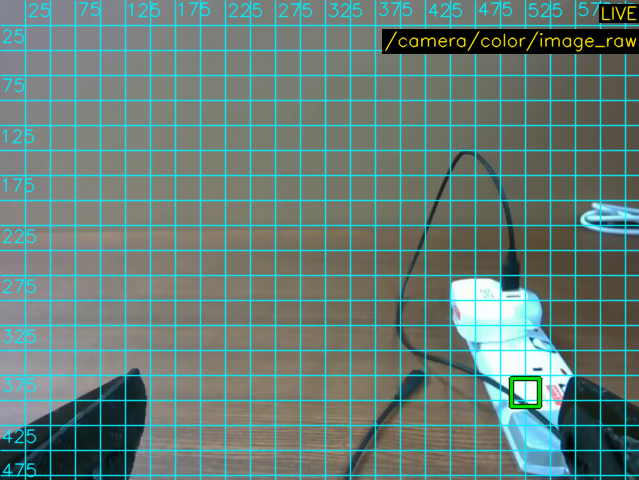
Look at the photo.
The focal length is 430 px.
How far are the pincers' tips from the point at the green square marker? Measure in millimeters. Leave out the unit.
252
